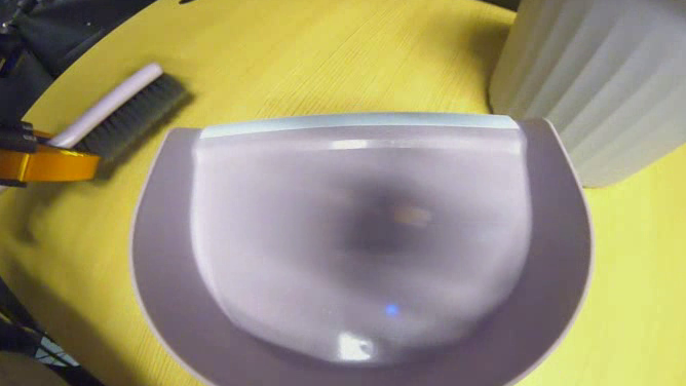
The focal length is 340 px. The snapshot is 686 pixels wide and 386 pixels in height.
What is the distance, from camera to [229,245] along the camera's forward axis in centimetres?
15.7

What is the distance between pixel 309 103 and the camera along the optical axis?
0.273 meters

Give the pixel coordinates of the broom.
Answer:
[115,113]

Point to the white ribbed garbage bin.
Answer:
(608, 56)

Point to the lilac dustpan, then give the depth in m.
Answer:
[361,262], 0.150 m

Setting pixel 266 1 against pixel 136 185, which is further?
pixel 266 1

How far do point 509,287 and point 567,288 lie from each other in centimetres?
3.5

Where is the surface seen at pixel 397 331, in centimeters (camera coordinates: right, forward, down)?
(2.5, 13.5, 7.1)

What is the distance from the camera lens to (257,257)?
154mm

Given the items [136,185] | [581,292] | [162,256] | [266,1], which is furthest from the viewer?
[266,1]

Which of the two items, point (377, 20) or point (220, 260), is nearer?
point (220, 260)

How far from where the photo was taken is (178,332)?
0.107 meters

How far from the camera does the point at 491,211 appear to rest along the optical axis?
5.94 inches

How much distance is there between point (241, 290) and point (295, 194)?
6.0 cm

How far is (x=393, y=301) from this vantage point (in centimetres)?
14.1

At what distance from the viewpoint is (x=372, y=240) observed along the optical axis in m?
0.153

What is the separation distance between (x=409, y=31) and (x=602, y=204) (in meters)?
0.276

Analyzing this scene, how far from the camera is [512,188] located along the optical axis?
15.4 centimetres

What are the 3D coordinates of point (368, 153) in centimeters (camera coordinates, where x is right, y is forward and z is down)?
(1.3, 16.6, -2.3)

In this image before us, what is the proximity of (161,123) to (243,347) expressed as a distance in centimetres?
26.2
